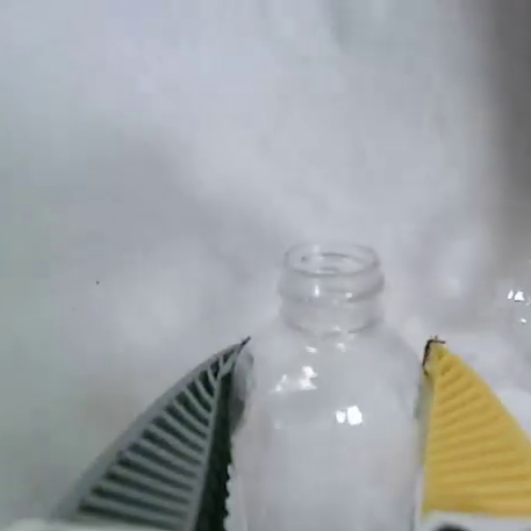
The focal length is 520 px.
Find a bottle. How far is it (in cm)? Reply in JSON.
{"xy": [327, 438], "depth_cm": 10.5}
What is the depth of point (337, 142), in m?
0.149
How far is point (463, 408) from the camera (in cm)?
10.3
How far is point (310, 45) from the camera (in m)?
0.138
